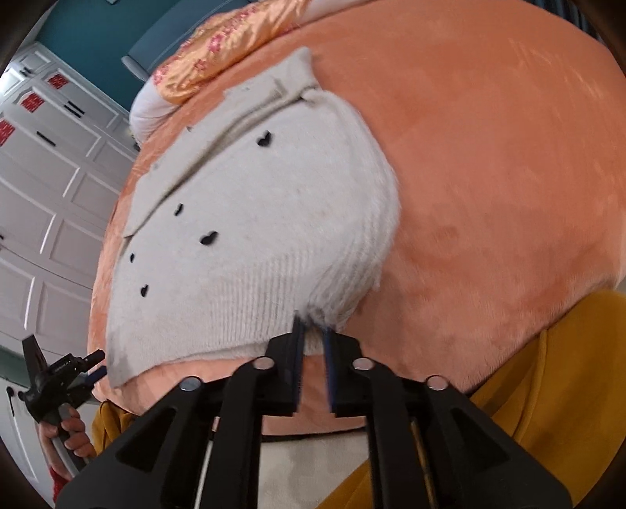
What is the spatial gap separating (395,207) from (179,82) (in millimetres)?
1069

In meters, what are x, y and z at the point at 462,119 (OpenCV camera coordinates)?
(0.122, -0.111, 0.144)

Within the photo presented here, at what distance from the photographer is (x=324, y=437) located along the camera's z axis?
11.4cm

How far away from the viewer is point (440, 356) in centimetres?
10.4

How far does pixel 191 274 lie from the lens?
21.6 centimetres

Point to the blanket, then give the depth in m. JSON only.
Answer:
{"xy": [489, 175], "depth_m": 0.121}

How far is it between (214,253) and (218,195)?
0.077 meters

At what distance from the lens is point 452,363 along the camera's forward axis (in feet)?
0.326

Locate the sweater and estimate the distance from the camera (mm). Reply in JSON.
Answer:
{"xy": [242, 219], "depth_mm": 208}

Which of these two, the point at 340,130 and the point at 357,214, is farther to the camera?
the point at 340,130

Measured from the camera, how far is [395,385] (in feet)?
0.214

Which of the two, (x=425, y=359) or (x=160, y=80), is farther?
(x=160, y=80)

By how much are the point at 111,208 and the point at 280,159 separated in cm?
164.2

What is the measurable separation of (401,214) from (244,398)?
0.132 m

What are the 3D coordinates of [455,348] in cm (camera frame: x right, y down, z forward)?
(7.4, 4.7, 10.2)

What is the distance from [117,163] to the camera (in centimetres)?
128.7

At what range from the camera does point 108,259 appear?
1.499ft

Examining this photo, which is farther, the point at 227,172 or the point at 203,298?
the point at 227,172

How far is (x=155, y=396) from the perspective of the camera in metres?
0.192
